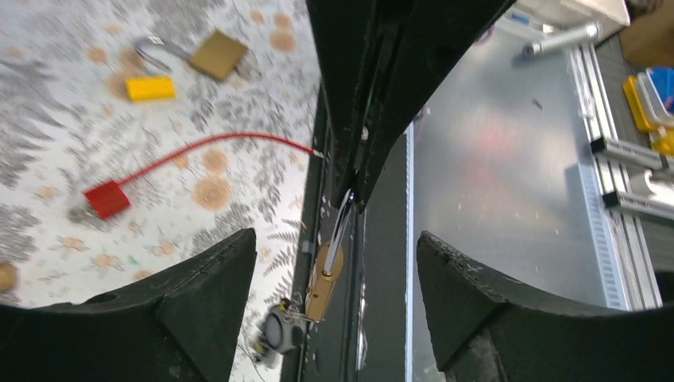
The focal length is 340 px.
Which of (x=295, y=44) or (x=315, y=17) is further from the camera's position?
(x=295, y=44)

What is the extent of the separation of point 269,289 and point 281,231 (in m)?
0.07

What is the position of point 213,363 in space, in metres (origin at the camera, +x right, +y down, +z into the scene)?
(-0.037, 0.050, 0.101)

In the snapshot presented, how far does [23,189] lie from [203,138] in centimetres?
18.3

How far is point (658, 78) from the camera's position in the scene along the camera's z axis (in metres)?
2.18

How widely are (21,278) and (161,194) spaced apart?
0.14 m

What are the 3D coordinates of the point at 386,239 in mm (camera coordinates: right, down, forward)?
(62, 58, 444)

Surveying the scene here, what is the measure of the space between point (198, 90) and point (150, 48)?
0.09m

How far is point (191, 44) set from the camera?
46.3cm

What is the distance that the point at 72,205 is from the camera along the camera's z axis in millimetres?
352

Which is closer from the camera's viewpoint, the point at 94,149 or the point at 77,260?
the point at 77,260

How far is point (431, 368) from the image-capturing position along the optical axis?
403mm

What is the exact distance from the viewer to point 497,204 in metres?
0.53

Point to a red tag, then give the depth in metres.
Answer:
(107, 199), 0.347 metres

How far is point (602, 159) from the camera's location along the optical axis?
64.3 cm

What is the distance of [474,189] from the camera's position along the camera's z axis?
52.0 centimetres

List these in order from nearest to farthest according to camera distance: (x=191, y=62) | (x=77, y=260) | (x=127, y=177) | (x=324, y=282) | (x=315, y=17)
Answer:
1. (x=315, y=17)
2. (x=324, y=282)
3. (x=77, y=260)
4. (x=127, y=177)
5. (x=191, y=62)

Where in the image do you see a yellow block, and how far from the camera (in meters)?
(149, 87), 0.411 meters

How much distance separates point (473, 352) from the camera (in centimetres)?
8.7
